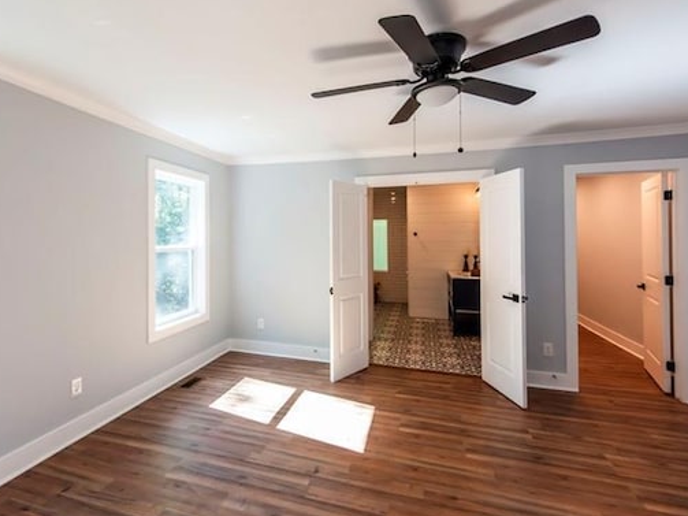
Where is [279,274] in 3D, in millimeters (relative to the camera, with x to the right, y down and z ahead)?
(-807, 203, 4489)

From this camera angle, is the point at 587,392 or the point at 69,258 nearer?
the point at 69,258

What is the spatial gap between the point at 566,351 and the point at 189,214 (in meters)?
4.12

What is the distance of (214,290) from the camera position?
4.28m

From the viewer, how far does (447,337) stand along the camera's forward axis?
5616mm

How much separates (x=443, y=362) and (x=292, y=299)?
193 centimetres

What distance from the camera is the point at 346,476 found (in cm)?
222

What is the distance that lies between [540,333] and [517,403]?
86 centimetres

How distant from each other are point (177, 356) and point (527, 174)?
394cm

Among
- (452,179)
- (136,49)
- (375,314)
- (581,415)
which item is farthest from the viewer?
(375,314)

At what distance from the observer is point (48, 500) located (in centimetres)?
185

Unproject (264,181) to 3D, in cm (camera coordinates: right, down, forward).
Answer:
(-99, -93, 449)

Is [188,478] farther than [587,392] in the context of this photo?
No

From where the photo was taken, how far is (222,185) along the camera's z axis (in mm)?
4432

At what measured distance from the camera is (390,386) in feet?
12.0

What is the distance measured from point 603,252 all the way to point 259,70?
18.7 feet

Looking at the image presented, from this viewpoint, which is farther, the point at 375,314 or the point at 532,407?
the point at 375,314

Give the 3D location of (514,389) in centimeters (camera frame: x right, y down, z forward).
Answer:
(146, 114, 337)

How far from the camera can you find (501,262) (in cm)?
360

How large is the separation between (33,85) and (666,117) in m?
4.68

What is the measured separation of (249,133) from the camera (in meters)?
3.47

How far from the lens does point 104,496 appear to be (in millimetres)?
1917

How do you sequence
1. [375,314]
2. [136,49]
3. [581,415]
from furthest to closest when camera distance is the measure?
[375,314]
[581,415]
[136,49]
